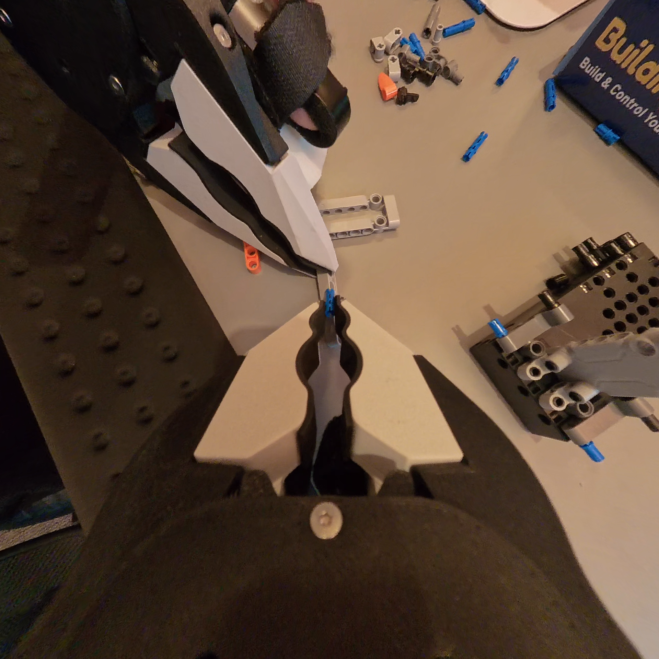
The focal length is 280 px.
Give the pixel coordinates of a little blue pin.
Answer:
(330, 298)

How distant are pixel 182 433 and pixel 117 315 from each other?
11.6 centimetres

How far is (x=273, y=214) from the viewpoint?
129mm

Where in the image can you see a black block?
[605, 335]

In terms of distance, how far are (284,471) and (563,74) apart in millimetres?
296

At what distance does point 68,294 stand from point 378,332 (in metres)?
0.167

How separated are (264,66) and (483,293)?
0.155 meters

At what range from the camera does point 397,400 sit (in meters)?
0.078

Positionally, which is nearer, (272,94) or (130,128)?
(272,94)

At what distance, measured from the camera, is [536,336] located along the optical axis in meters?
0.132

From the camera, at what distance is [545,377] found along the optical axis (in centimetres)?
13.5

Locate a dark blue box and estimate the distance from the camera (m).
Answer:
(623, 82), 0.168 m

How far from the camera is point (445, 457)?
0.210 feet

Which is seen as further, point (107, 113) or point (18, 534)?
point (18, 534)

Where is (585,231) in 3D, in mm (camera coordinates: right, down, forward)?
(164, -63, 177)

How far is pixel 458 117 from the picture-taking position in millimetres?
194

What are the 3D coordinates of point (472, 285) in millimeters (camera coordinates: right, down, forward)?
(88, -27, 171)

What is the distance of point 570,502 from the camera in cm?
14.8

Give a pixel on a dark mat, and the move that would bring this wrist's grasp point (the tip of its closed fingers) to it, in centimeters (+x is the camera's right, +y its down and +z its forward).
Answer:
(71, 249), offset (-14.5, -3.0, 0.3)

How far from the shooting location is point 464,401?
0.256 feet

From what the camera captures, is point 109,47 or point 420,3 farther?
point 420,3
